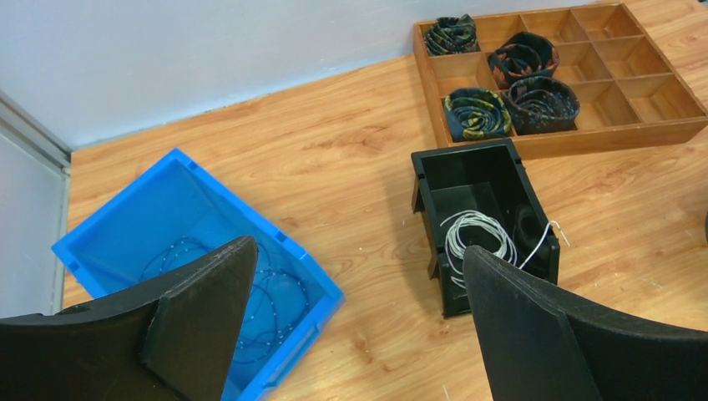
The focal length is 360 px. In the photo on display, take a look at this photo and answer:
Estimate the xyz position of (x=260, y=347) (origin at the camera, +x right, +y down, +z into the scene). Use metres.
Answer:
(-0.109, 0.157, 0.391)

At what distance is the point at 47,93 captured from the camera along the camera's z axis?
0.488 metres

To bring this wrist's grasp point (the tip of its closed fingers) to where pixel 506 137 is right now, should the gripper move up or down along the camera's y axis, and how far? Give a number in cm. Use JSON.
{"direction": "up", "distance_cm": 10.5}

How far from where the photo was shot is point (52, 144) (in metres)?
0.534

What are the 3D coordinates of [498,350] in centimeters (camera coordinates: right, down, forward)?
(4.2, 4.4, 10.8)

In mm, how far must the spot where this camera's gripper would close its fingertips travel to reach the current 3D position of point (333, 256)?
300

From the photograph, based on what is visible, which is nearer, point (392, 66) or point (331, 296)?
point (331, 296)

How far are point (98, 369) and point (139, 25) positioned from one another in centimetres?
52.6

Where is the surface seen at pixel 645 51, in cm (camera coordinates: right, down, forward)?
(43.6, -23.3, 54.4)

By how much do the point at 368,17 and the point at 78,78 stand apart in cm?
41.9

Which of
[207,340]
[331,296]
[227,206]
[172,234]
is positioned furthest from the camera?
[172,234]

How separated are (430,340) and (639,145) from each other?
0.401 metres

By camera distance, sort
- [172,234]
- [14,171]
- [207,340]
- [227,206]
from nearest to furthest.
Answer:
[207,340], [227,206], [172,234], [14,171]

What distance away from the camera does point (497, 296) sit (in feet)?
0.363

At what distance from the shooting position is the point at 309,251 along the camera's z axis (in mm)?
450

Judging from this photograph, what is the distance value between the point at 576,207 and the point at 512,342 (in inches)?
17.00

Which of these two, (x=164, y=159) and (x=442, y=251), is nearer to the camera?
(x=442, y=251)

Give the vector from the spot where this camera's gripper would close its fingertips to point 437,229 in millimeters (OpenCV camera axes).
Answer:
(79, 7, 220)

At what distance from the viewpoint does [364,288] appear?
16.64 inches

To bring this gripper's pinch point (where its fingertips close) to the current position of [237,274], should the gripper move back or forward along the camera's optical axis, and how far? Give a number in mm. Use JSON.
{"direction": "back", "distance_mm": 19}

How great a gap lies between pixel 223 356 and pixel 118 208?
12.73 inches

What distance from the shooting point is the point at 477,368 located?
1.228 ft

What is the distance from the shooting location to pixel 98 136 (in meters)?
0.564

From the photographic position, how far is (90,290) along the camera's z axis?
31.7 centimetres

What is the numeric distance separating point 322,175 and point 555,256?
0.993ft

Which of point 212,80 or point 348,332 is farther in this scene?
point 212,80

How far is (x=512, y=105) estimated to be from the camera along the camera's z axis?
1.485ft
